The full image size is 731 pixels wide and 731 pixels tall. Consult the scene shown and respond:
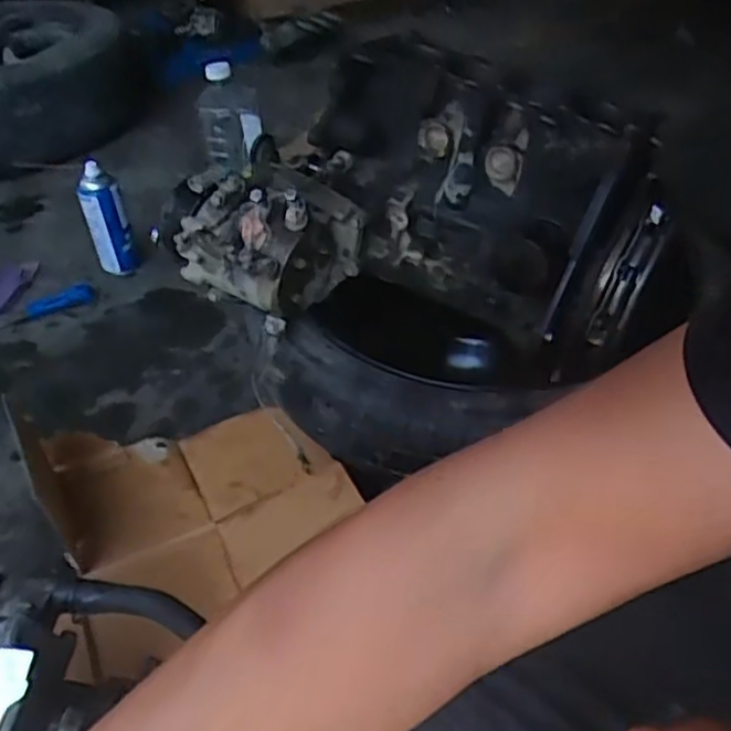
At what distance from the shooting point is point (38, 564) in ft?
2.826

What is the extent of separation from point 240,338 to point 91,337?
9.31 inches

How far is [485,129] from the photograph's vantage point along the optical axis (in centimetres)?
86.0

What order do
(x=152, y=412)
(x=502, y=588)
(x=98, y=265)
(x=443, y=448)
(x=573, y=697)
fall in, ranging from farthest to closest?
(x=98, y=265), (x=152, y=412), (x=443, y=448), (x=573, y=697), (x=502, y=588)

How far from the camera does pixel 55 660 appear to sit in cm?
60.5

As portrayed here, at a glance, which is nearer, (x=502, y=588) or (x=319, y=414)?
(x=502, y=588)

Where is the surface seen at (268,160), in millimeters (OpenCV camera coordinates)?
(-119, -252, 925)

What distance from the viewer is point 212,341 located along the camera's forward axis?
1.144 metres

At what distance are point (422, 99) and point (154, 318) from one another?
55.8 cm

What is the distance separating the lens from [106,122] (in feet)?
5.546

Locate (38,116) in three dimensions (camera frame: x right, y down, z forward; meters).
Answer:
(-0.668, -0.508, 1.536)

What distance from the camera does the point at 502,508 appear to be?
0.274 m

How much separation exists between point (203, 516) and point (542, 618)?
0.653 metres

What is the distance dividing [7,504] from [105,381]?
0.255 metres

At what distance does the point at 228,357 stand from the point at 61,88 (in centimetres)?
84.1

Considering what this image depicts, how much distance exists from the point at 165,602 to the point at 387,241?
53.0 centimetres

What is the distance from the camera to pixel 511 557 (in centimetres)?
27.7

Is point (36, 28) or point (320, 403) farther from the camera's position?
point (36, 28)

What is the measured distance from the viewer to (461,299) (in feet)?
3.086

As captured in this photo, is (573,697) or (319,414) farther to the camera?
(319,414)

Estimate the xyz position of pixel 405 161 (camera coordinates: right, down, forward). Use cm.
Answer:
(5.0, -25.4, 93.8)

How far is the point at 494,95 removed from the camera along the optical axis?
2.840 feet

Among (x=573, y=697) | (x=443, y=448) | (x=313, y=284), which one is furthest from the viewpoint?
(x=313, y=284)
